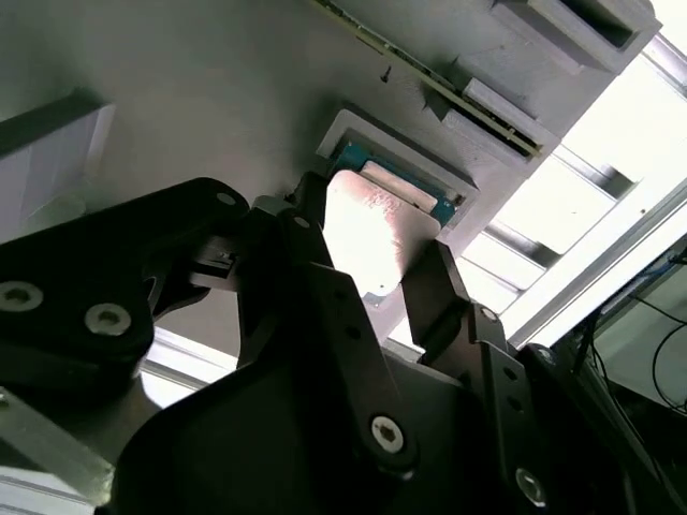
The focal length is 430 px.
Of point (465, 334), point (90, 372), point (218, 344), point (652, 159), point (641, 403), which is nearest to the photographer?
point (90, 372)

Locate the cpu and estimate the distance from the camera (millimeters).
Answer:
(370, 232), 151 millimeters

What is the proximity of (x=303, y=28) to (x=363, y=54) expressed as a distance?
20mm

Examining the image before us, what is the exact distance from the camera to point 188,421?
6.1 cm

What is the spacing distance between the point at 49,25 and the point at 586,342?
3.633ft

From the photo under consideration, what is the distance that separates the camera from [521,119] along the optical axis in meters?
0.124

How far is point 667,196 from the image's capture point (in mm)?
170

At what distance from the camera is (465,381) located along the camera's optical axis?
98 mm

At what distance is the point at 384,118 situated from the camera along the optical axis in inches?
5.80

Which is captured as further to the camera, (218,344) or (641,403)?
(641,403)

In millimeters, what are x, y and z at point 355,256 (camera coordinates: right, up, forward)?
(5, -1, 156)

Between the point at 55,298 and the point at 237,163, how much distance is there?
0.100 metres

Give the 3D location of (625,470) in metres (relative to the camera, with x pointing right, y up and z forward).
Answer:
(0.055, -0.042, 0.081)

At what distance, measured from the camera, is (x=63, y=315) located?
0.209ft

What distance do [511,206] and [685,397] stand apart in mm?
1575

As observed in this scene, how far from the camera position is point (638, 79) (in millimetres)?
146

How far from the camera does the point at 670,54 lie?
0.464ft

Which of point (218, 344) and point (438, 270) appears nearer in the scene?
point (438, 270)
